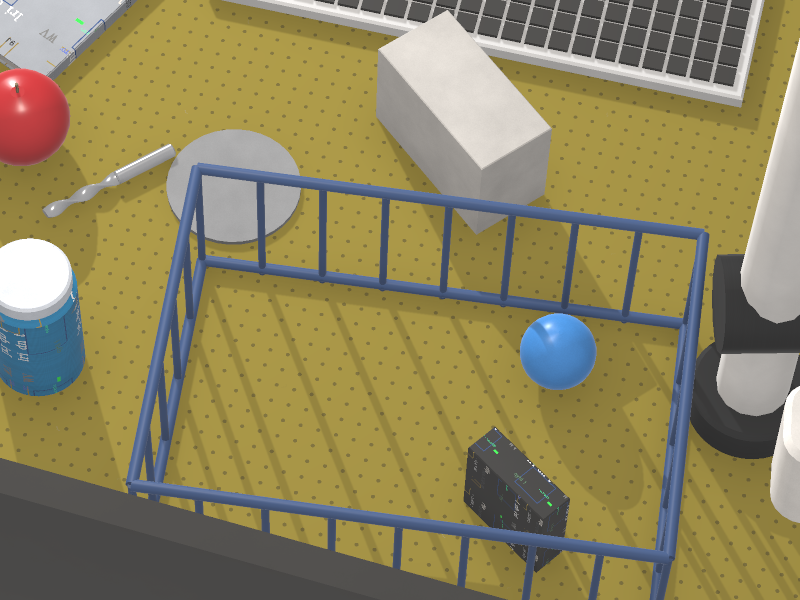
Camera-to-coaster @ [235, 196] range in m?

2.5 m

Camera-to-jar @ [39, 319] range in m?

2.3 m

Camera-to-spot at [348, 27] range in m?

2.6 m

